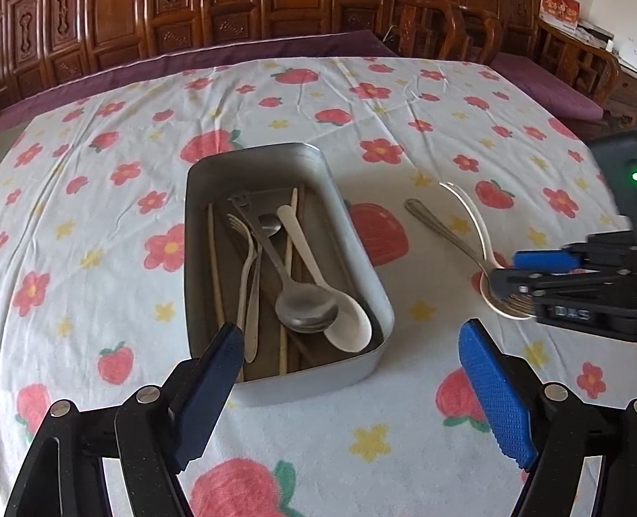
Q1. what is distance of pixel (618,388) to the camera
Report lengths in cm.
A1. about 19.5 cm

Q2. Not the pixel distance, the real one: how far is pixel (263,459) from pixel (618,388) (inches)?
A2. about 11.8 in

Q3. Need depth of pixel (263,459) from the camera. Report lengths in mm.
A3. about 187 mm

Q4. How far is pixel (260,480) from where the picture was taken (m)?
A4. about 0.178 m

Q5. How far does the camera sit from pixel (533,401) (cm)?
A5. about 6.8 cm

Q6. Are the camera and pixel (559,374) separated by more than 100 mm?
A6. yes

